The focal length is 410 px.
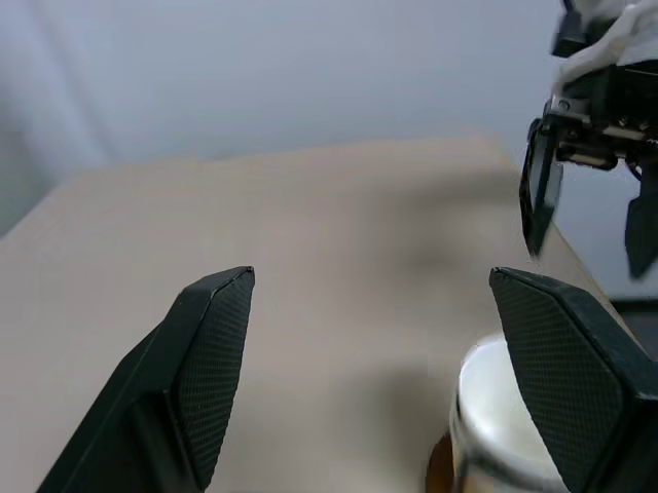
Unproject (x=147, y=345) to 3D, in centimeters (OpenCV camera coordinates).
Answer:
(-2.9, 1.6, 6.5)

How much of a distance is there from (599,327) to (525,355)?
2.3cm

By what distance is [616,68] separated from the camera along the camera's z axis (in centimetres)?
21.8

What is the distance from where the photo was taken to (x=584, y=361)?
0.065 m

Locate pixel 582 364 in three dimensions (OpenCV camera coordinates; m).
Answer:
(0.042, 0.019, 0.066)

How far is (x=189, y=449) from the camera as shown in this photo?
0.209ft

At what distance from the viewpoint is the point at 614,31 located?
0.703 feet

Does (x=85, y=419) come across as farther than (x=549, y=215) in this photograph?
No

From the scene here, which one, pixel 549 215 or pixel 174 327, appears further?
pixel 549 215

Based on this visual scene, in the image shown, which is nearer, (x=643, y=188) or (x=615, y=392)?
(x=615, y=392)

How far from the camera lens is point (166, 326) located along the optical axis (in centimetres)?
6.8

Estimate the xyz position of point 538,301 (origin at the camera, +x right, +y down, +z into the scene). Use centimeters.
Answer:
(4.2, 1.1, 8.0)

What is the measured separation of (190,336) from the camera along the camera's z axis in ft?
0.215

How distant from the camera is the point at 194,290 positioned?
0.258ft

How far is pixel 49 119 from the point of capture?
2.796 feet

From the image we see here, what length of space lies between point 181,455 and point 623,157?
0.922 ft

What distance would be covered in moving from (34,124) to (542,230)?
101.2 cm

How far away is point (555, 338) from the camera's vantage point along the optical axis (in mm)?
73

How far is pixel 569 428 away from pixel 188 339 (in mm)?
67

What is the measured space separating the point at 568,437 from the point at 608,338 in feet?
0.067
